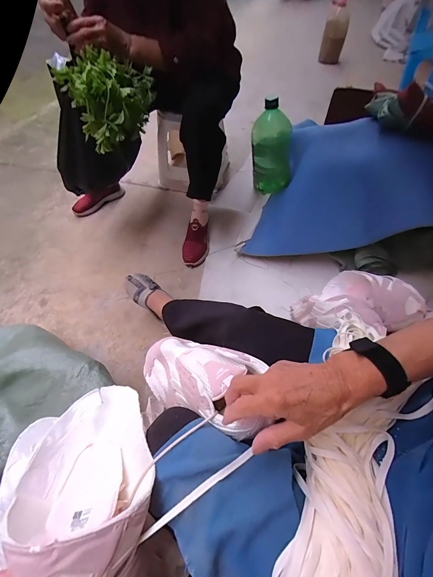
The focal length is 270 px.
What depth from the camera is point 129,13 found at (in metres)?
0.802

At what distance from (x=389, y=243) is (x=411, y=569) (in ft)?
2.523

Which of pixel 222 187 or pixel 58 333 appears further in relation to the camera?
pixel 222 187

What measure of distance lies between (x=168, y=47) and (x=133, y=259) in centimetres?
63.4

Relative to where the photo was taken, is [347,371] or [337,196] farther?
[337,196]

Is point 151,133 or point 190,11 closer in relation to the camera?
point 190,11

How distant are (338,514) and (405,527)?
0.198ft

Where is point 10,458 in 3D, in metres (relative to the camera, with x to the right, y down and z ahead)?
(-0.310, 0.257, 0.415)

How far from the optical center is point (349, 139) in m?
1.006

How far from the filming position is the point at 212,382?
382mm

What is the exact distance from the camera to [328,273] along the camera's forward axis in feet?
3.118

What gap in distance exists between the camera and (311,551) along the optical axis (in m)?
0.275

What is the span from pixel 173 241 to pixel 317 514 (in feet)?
3.044

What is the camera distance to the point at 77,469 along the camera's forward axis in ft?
1.229

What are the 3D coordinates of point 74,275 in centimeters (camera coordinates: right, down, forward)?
(-51.0, -4.6, 98.3)

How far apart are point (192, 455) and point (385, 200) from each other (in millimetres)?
1198

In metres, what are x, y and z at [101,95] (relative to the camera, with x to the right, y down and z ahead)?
(-0.274, -0.457, 0.653)

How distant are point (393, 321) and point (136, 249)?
0.859 metres

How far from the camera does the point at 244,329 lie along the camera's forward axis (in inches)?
17.70

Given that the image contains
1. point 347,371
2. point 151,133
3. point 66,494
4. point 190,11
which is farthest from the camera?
point 151,133

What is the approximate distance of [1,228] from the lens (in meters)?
1.180

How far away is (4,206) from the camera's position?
129.0 cm

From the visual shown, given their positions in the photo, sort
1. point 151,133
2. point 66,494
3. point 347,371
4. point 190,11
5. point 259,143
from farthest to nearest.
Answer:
point 151,133 → point 259,143 → point 190,11 → point 66,494 → point 347,371
